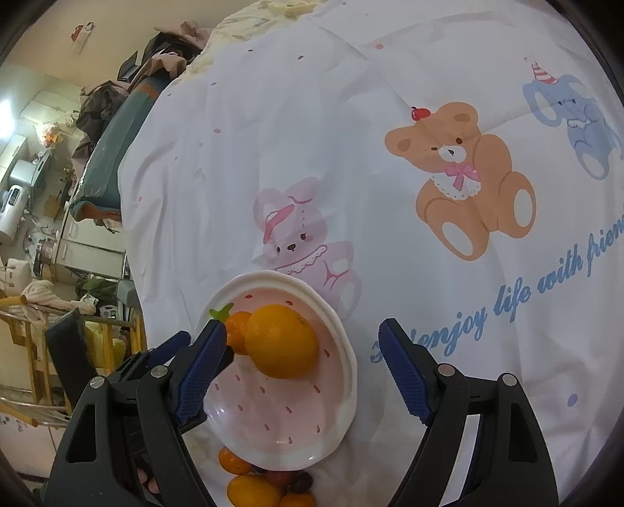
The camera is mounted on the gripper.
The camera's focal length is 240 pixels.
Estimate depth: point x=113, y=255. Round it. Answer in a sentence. The estimated depth of point x=113, y=255 from the camera is 189 cm.
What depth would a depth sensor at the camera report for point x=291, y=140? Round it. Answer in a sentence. Point x=291, y=140 has a depth from the camera of 25 cm.
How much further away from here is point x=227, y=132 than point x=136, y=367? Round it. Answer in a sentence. How much farther point x=227, y=132 is than point x=136, y=367 from the camera: 12 cm.
